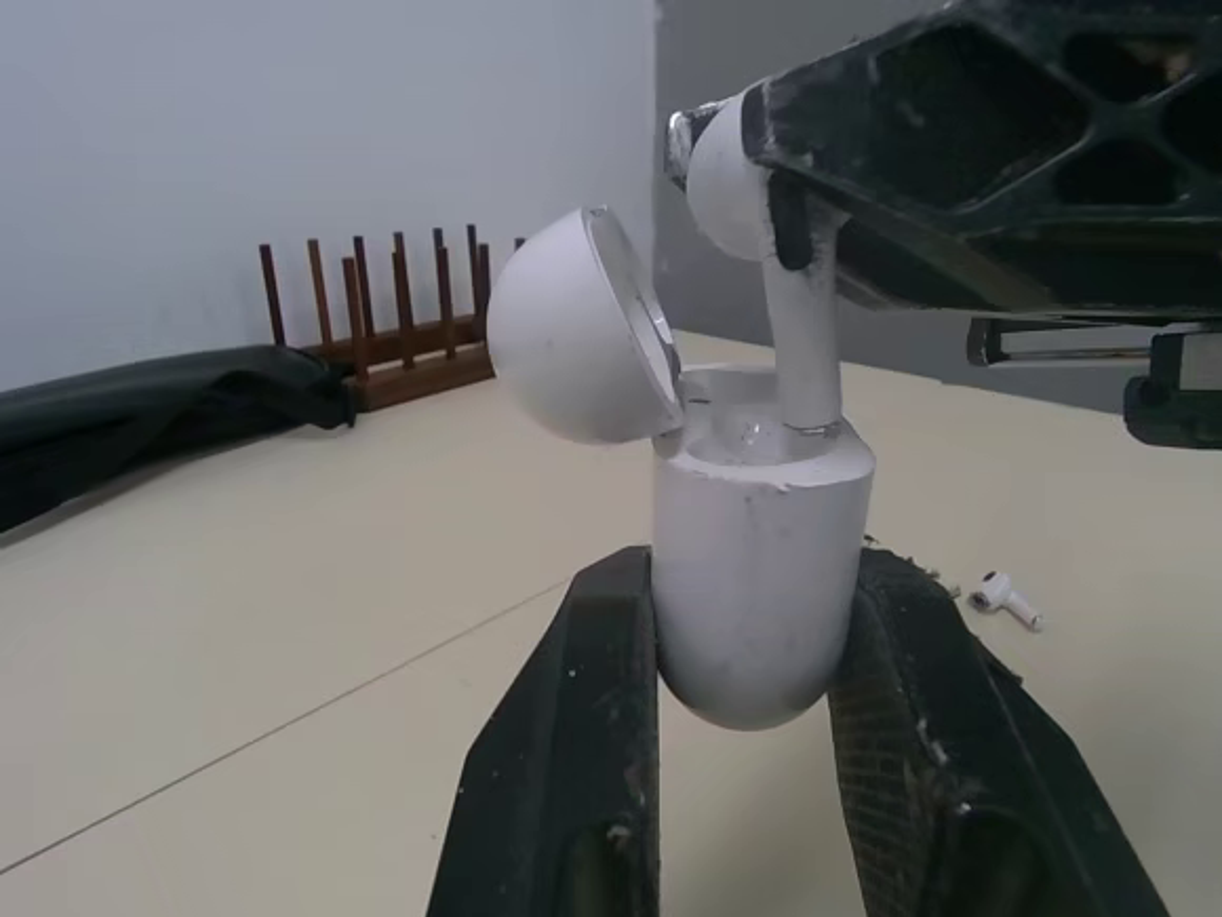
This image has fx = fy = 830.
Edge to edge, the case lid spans 1.6 cm.
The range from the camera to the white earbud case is 7.3 cm.
